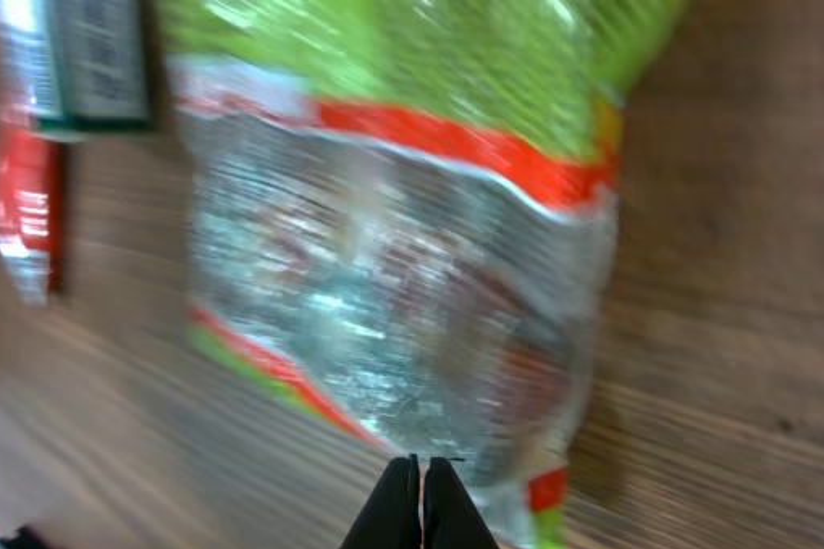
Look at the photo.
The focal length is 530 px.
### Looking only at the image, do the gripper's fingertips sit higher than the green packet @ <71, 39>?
no

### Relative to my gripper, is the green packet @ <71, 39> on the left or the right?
left

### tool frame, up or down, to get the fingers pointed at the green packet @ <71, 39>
up

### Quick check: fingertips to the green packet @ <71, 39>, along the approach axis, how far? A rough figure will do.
11 centimetres

